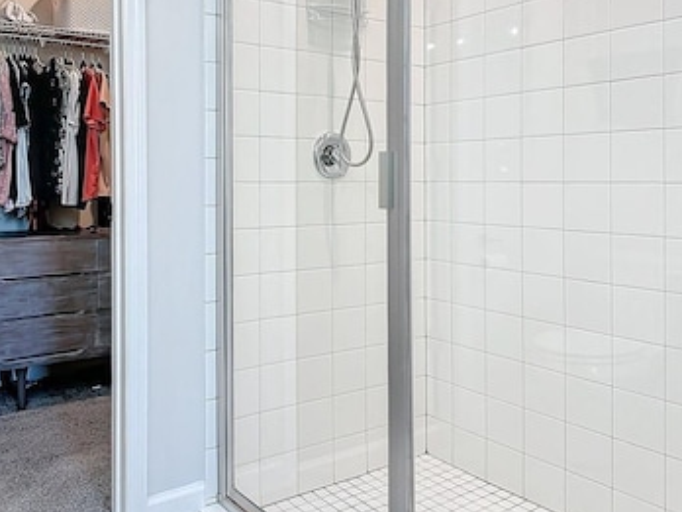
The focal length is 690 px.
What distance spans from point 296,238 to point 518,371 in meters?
0.93

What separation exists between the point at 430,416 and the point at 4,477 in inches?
62.6

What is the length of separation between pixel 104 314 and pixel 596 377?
2.22 metres

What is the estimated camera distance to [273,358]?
2.28m

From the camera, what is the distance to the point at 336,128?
2.02 metres

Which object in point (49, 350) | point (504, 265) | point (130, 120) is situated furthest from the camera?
point (49, 350)

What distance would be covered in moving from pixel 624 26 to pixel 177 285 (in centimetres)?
158

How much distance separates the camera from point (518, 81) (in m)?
2.40

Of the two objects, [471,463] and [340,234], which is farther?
[471,463]

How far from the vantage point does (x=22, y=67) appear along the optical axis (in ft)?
10.3

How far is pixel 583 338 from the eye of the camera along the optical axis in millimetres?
2326

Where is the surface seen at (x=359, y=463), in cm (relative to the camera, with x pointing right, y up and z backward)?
(5, -58, -206)

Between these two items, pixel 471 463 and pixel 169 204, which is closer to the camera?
pixel 169 204

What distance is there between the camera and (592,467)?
91.7 inches

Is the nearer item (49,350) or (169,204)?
(169,204)

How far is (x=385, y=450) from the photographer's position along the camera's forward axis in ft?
6.04

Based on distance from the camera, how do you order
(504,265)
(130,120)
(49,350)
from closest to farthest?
1. (130,120)
2. (504,265)
3. (49,350)

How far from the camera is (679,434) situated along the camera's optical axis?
2098 millimetres

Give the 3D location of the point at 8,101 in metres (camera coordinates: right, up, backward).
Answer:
(-1.56, 0.72, -3.05)

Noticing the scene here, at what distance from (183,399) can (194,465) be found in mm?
227

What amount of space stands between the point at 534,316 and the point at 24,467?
1935 millimetres

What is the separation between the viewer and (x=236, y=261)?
2.24m

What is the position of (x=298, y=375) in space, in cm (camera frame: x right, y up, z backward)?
(-14, -38, -227)
